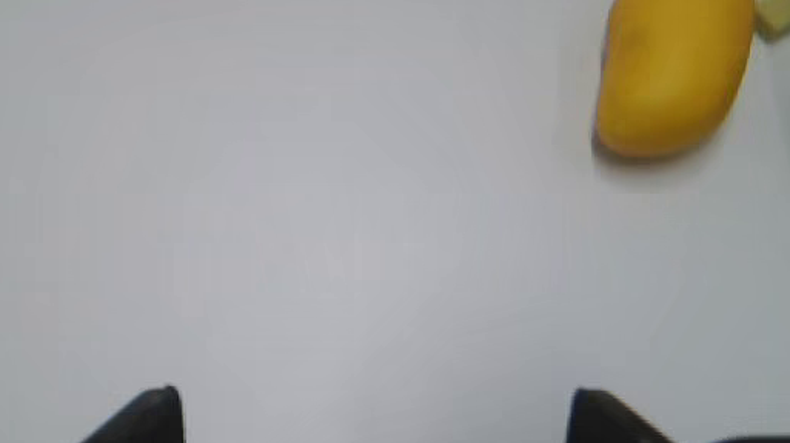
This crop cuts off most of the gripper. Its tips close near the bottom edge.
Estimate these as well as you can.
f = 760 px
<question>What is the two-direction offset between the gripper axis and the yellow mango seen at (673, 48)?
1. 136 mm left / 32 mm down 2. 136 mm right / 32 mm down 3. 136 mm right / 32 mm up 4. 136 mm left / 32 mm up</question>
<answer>3. 136 mm right / 32 mm up</answer>
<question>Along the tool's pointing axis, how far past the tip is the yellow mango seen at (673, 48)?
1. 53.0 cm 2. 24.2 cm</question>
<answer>2. 24.2 cm</answer>
